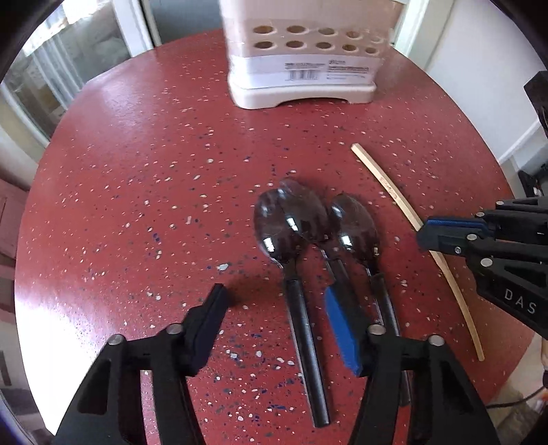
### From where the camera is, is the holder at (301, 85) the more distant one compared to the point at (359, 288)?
Yes

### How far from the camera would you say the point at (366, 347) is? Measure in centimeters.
6.6

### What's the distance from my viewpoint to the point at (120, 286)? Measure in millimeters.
123

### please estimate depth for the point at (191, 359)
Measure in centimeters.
6.2

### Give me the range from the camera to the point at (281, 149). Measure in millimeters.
160

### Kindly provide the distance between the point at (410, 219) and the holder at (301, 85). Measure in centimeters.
15.0

